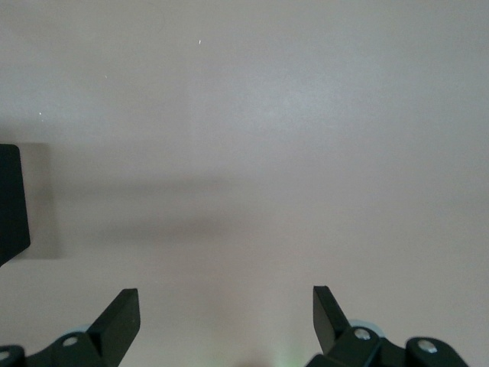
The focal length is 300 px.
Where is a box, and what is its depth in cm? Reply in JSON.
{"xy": [12, 198], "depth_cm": 56.7}
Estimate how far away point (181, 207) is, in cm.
62.5
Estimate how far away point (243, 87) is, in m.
0.585
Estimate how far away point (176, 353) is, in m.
0.685
